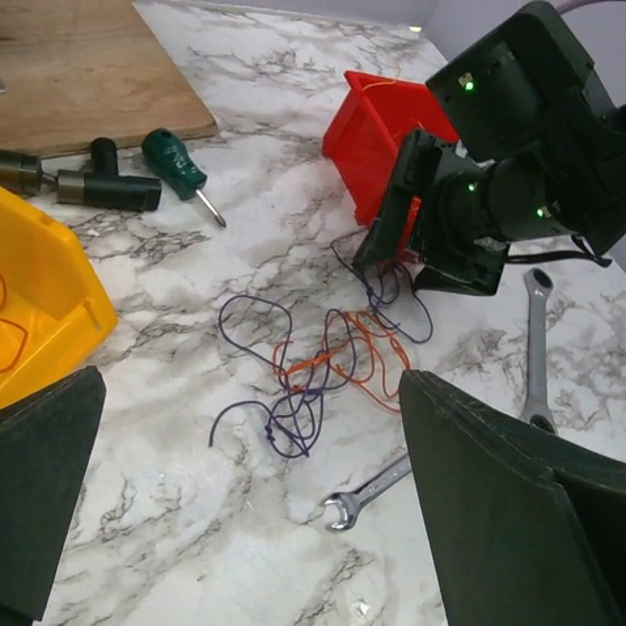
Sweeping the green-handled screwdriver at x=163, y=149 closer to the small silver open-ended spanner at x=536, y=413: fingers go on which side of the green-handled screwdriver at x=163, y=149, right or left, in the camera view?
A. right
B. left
B
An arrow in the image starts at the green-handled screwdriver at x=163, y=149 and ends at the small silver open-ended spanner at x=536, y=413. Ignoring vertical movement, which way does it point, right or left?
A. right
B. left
A
